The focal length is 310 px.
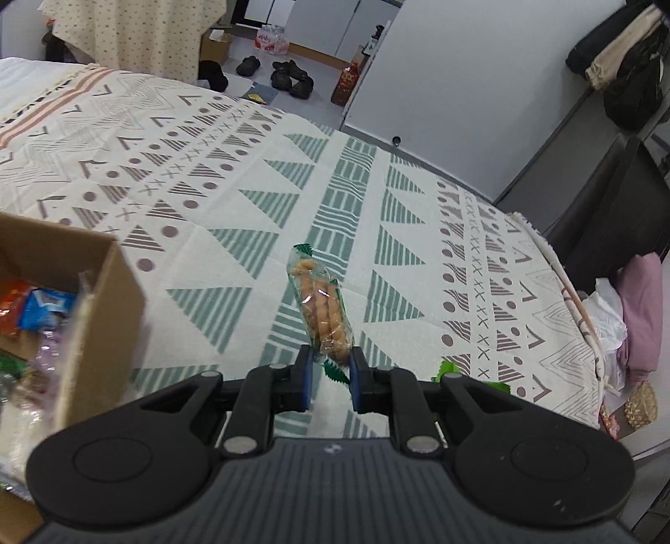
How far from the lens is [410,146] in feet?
4.66

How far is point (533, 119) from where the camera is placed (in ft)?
3.60

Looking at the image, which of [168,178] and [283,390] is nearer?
[283,390]

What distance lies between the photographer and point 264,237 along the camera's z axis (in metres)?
0.32

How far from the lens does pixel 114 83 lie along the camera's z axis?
0.41m

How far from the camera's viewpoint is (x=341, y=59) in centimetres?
202.8

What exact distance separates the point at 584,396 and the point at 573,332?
0.11m

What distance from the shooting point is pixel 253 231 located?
12.63 inches

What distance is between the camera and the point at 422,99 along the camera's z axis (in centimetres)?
122.7

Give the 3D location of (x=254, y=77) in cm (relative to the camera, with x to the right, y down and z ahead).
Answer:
(-45.6, -118.8, 151.9)

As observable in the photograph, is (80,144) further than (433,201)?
No

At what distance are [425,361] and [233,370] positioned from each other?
18.6cm

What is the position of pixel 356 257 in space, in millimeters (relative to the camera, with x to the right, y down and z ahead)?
(28, -24, 350)

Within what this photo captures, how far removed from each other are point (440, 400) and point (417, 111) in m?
1.49

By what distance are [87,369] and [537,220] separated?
1482 millimetres

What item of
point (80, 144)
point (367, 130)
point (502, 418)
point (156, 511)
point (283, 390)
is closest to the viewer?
point (156, 511)

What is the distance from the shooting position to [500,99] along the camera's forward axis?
1093 mm

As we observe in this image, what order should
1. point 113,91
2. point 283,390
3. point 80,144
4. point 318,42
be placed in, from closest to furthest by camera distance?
point 283,390 → point 80,144 → point 113,91 → point 318,42

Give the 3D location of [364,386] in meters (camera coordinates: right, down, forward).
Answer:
(0.011, 0.036, 0.100)

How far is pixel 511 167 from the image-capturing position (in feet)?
4.33

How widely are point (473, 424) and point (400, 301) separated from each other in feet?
0.90

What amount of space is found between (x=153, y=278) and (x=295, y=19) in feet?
8.46

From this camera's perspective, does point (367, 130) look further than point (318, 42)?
No
